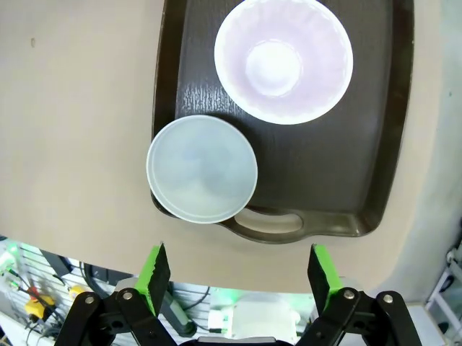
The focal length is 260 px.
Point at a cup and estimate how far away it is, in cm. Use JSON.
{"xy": [201, 168], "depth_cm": 31.2}
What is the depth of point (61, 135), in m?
0.311
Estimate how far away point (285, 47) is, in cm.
25.5
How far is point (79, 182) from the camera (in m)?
0.332
